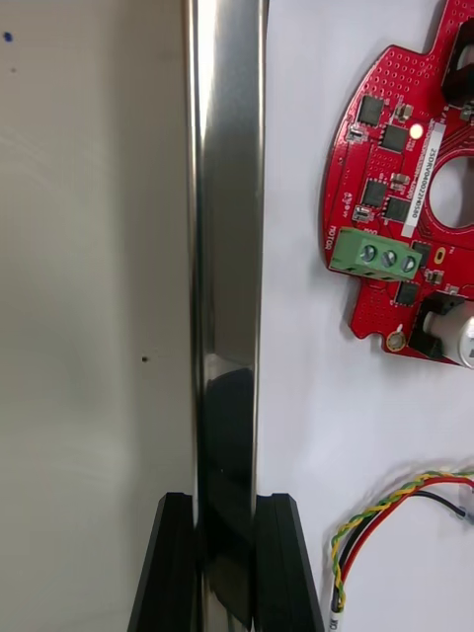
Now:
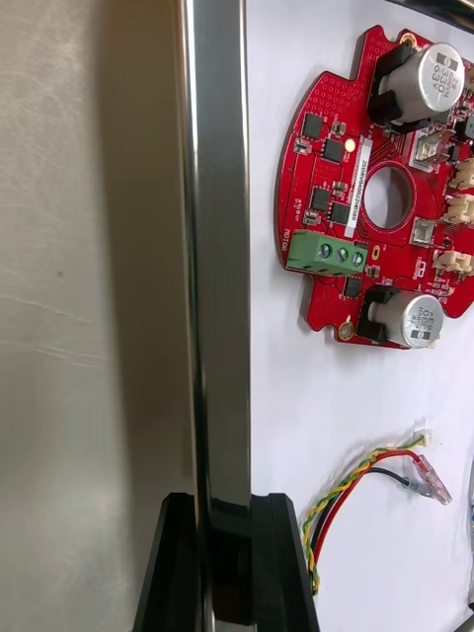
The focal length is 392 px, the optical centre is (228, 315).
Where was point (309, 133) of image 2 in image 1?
moved
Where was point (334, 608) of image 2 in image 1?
out of view
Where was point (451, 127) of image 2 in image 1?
out of view
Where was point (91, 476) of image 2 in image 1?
out of view
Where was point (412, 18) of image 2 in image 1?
out of view
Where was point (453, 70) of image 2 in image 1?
out of view
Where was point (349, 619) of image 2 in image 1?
out of view
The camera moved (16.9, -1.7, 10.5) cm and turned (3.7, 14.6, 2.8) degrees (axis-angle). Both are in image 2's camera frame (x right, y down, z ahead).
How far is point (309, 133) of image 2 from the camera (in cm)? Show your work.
Match in image 1: it moved, so can't triangulate
Depth ≈ 11.3 cm
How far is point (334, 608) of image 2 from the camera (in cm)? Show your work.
Match in image 1: out of view, so can't triangulate
Depth ≈ 16.9 cm
